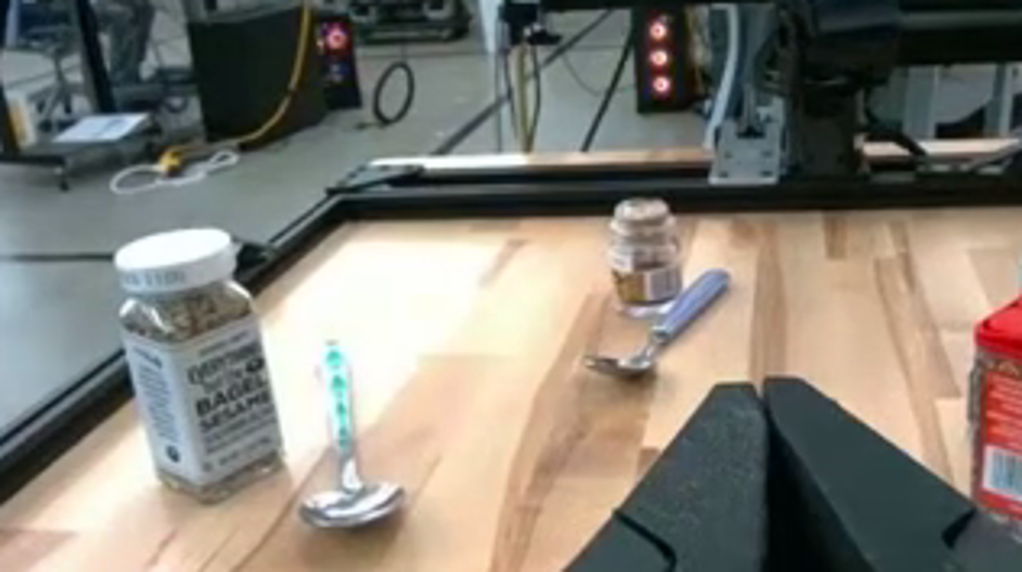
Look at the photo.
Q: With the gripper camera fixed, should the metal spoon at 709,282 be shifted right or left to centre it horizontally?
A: left
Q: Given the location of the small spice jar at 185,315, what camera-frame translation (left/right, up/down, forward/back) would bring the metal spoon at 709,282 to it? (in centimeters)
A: left by 22.2 cm, down by 0.5 cm and back by 19.6 cm
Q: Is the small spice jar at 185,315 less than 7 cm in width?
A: yes
